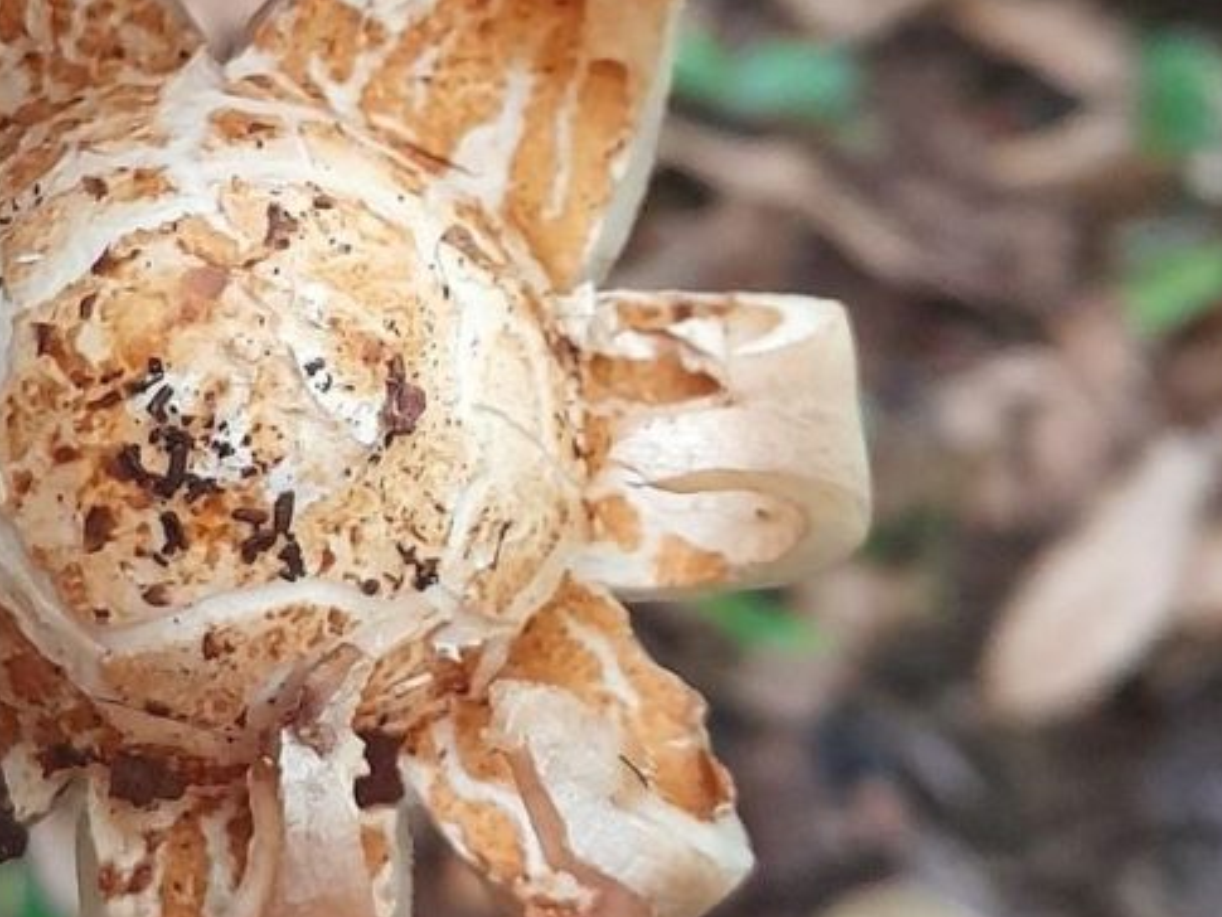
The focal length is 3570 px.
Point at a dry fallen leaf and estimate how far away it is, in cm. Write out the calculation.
Location: (1102, 588)
Endpoints: (1006, 719), (1213, 434)
Apparent size = √((1213 − 1006)² + (719 − 434)²) = 352 px
True size ≈ 5.8 cm
Depth = focal length × true size / apparent size = 3570 × 5.8 / 352 = 58.8 cm
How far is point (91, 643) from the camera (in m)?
0.404
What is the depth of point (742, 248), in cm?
62.6
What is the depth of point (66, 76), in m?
0.430
